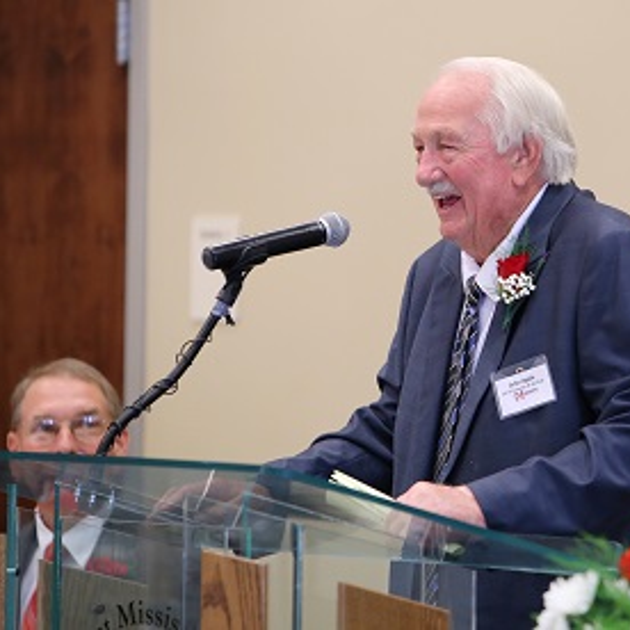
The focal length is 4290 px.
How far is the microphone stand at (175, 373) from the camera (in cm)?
493.8
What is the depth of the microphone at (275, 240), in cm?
496.9
